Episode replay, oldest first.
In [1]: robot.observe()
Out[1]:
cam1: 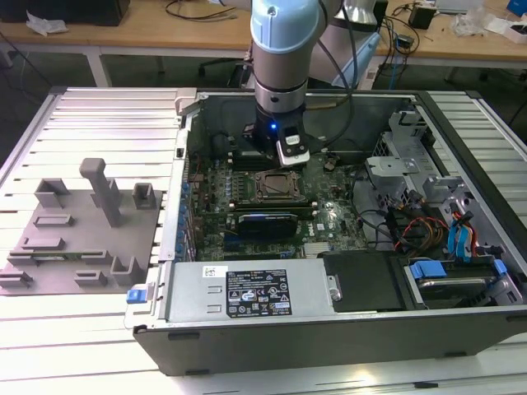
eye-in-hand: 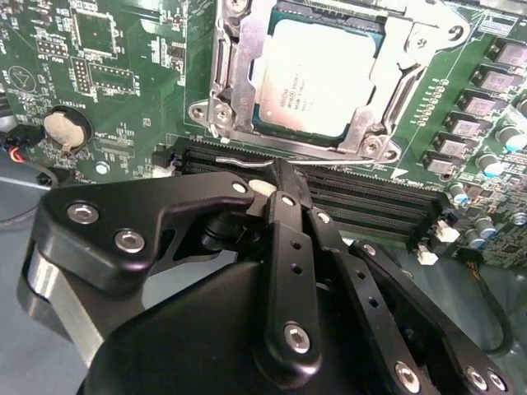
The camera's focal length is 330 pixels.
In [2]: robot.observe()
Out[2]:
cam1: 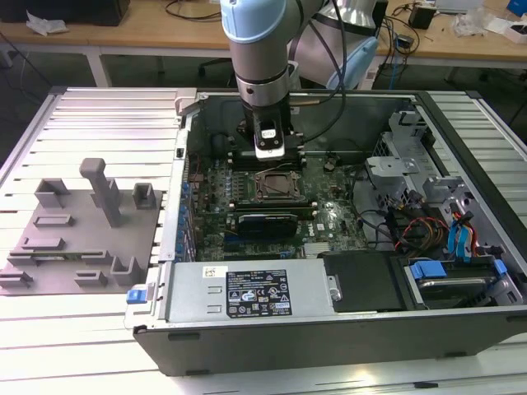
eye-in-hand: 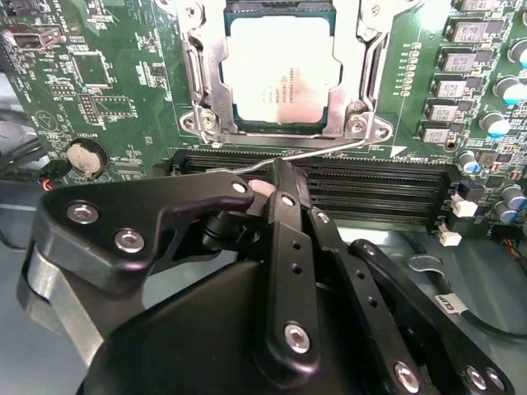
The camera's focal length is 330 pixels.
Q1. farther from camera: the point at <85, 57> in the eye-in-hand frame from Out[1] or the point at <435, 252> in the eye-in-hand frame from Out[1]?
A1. The point at <435, 252> in the eye-in-hand frame from Out[1].

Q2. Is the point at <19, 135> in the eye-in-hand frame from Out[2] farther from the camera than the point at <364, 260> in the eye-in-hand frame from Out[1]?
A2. Yes.

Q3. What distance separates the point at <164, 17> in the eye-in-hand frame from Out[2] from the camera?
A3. 5.4 inches.

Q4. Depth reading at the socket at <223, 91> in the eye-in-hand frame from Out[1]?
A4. 5.6 inches.

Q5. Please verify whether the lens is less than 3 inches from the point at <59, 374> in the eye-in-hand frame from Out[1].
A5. No.

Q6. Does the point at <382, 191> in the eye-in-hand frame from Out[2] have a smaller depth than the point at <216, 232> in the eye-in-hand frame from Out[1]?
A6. No.

